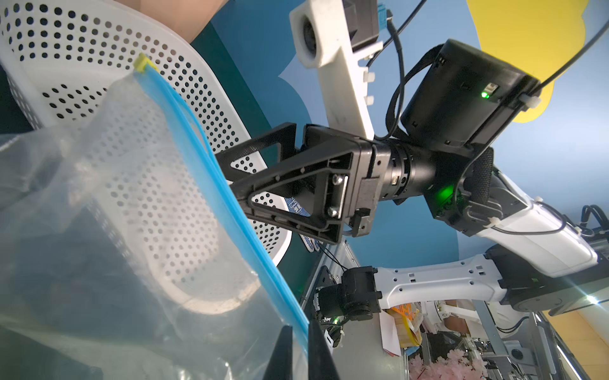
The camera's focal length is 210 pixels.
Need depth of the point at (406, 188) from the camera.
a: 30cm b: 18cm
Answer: b
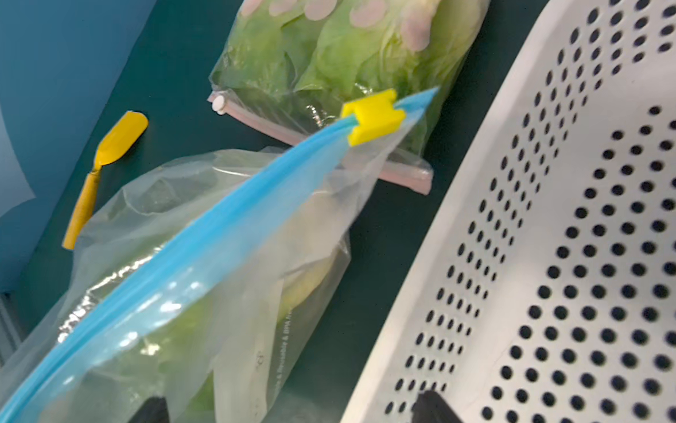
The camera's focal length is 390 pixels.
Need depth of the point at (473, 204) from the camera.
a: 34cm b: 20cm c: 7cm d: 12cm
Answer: b
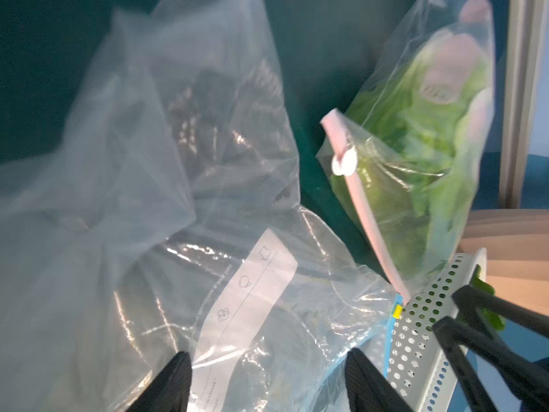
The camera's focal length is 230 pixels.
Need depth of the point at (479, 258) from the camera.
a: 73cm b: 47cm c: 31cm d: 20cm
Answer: c
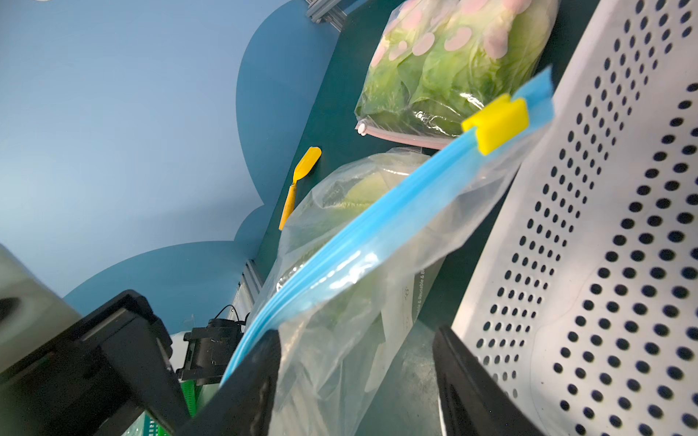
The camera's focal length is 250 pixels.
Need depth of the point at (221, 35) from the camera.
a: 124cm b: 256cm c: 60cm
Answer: c
